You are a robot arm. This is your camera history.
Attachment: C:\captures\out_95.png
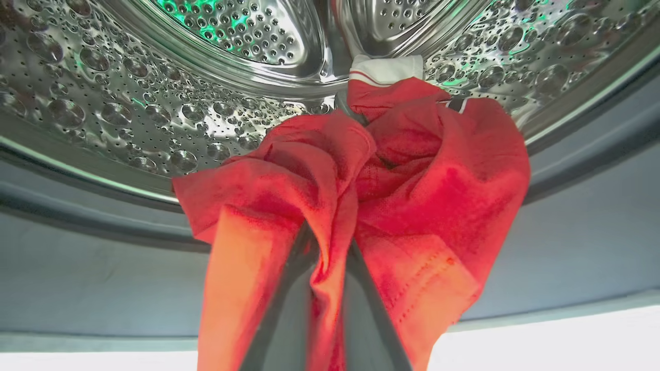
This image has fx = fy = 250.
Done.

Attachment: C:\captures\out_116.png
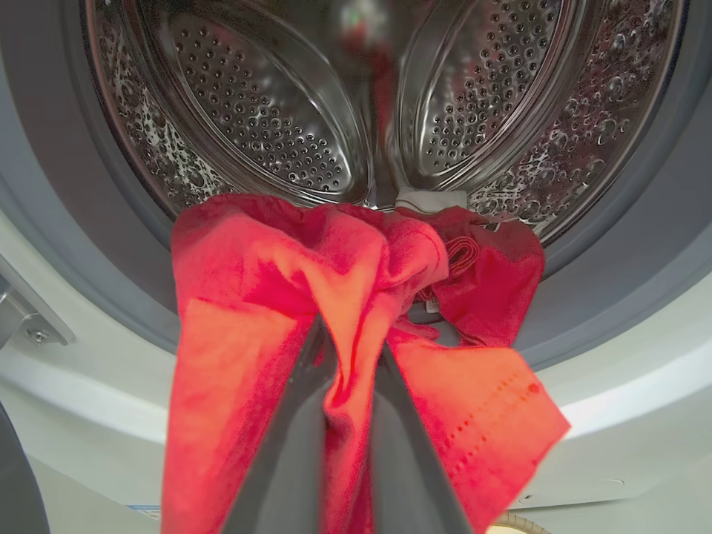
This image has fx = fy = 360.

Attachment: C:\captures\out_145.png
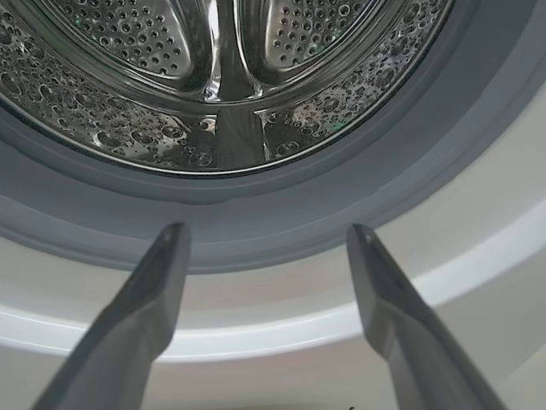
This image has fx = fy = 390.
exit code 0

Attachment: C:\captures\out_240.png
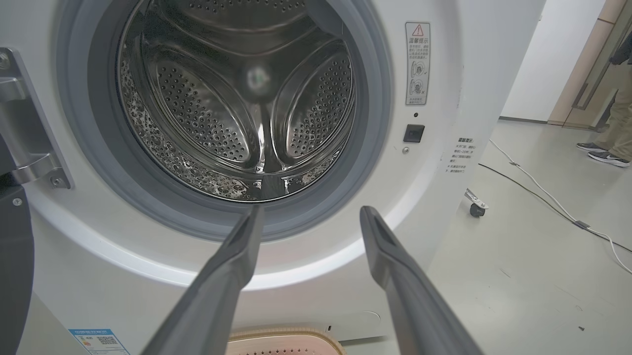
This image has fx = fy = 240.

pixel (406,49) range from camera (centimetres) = 22.8
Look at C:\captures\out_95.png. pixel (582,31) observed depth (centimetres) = 22.3
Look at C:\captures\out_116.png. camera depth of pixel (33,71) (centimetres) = 13.7
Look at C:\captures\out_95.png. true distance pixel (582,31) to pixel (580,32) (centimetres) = 0.2
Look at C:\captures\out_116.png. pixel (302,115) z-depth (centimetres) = 47.7
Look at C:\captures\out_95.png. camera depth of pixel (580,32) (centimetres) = 22.5
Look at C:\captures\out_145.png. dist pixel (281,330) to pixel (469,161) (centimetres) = 15.7
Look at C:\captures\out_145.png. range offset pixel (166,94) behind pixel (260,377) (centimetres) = 22.3
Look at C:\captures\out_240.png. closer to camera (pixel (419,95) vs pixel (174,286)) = pixel (419,95)
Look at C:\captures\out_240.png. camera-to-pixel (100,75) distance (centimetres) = 23.5
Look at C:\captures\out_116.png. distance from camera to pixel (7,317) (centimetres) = 17.1
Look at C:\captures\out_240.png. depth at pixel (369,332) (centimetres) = 50.9
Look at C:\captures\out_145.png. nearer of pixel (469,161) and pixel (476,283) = pixel (469,161)
